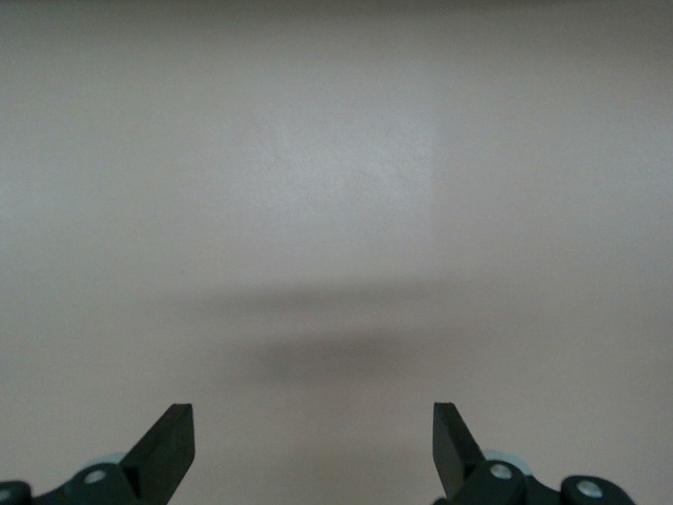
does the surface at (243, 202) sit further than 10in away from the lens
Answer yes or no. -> yes
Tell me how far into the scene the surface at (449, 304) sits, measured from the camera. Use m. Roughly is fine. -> 0.52m
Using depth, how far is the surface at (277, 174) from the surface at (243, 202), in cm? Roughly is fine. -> 6cm
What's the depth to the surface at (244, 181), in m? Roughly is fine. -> 0.51m
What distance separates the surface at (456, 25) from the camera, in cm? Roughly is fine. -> 49cm
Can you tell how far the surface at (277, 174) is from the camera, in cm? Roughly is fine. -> 51cm
